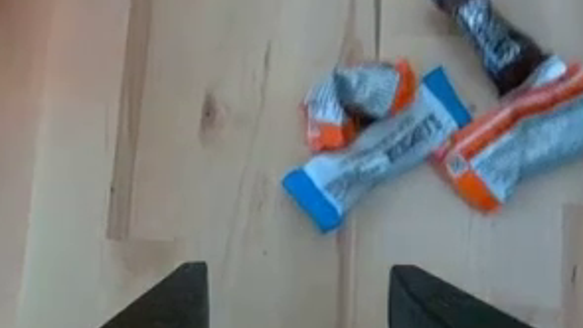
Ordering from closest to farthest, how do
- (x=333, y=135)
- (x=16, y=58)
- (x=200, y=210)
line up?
(x=333, y=135)
(x=200, y=210)
(x=16, y=58)

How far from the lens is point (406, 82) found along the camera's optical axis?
0.984 feet

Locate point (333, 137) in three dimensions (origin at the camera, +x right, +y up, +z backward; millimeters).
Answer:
(18, 12, -295)

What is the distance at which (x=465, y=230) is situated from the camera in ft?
1.005

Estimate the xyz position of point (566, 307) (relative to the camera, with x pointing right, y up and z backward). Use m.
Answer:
(0.123, -0.065, -0.297)

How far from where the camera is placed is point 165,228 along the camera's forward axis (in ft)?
1.041

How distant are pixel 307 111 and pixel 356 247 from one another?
69 millimetres

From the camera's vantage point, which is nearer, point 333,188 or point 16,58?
point 333,188

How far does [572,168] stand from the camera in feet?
1.007

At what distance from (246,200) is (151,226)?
0.050m

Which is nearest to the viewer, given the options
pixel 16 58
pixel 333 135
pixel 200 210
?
pixel 333 135

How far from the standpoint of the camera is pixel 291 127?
32.1 centimetres

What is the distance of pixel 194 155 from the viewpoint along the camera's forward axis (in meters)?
0.322

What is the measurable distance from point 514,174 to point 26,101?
24.9cm

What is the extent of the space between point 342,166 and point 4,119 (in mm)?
183

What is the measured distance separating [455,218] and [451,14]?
9.6 centimetres

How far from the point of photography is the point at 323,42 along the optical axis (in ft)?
1.073

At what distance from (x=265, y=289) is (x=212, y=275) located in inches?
1.07

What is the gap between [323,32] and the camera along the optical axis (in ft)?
1.076

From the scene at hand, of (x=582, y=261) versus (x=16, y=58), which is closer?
(x=582, y=261)

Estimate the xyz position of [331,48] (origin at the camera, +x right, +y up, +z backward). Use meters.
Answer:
(0.019, 0.058, -0.326)

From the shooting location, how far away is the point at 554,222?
304 mm
